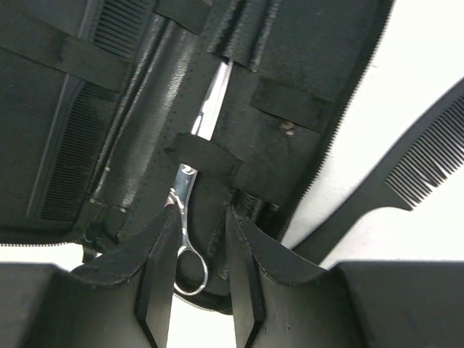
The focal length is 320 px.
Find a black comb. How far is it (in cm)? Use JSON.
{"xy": [448, 133], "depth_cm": 17.6}
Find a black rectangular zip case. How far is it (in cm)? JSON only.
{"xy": [57, 85], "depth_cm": 16.6}
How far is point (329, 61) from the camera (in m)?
0.178
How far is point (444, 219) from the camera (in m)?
0.181
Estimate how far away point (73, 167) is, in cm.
18.6
